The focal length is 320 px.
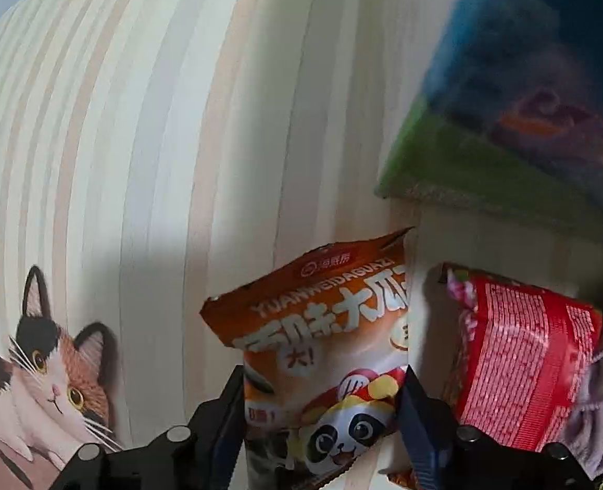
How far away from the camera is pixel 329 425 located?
8.4cm

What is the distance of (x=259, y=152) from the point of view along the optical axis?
0.186m

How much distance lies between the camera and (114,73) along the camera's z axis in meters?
0.205

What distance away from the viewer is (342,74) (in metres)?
0.180

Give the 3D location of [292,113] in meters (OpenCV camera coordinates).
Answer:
(-0.006, -0.079, 0.183)

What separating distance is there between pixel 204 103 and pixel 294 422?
19.1 centimetres

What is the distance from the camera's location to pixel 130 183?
0.198 metres

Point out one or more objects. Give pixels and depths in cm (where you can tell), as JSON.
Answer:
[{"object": "orange panda snack bag", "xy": [319, 347], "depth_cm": 8.6}, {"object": "red packet", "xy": [522, 362]}, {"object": "striped tablecloth", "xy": [111, 143], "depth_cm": 20.2}]

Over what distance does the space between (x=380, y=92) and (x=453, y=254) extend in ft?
0.345

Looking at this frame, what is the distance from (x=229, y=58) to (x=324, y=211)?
0.415 feet

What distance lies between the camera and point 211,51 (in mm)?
194

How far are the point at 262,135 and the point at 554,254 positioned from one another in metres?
0.198

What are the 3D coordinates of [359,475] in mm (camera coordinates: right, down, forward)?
(37, 150, 171)

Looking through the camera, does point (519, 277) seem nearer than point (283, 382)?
No

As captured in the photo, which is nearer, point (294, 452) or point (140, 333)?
point (294, 452)

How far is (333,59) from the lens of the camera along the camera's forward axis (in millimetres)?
181

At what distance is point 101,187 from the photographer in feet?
0.661
